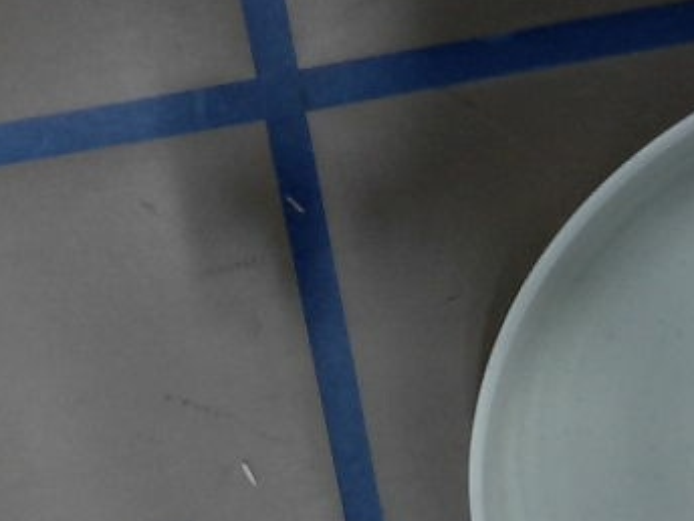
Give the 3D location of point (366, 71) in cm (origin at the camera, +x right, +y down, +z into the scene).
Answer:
(0.5, -4.4, 21.6)

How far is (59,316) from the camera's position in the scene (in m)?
0.233

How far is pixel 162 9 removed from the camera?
0.213 m

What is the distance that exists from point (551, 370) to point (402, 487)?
5.0 cm

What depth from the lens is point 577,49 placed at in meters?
0.214

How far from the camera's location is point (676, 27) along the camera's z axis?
0.696 ft

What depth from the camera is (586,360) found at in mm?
234

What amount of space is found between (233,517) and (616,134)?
13.9 centimetres

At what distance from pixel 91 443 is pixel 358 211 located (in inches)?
3.59

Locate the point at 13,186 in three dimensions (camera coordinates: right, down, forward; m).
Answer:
(-0.079, -0.017, 0.224)

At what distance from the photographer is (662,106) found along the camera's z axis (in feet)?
0.713

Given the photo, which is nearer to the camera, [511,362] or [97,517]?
[511,362]

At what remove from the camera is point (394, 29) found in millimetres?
214

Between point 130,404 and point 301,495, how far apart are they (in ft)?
0.165

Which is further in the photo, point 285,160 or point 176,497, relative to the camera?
point 176,497

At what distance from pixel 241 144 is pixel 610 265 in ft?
0.311

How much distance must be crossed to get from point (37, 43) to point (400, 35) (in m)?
0.083

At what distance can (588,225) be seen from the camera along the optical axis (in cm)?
21.7

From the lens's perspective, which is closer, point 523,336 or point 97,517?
point 523,336

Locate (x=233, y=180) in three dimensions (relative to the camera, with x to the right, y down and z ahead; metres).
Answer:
(-0.027, -0.019, 0.224)

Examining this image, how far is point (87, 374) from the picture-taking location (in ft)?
0.779
